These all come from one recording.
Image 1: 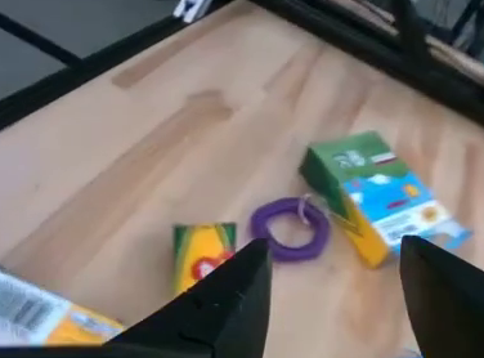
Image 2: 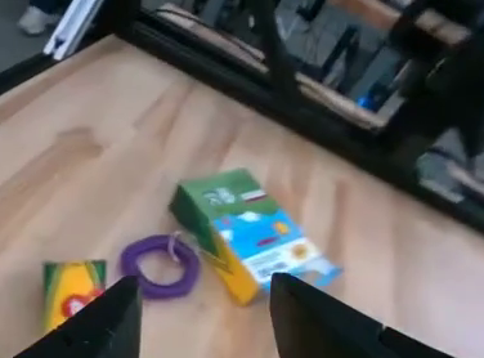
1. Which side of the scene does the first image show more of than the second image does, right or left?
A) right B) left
B
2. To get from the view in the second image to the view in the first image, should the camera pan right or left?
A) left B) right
A
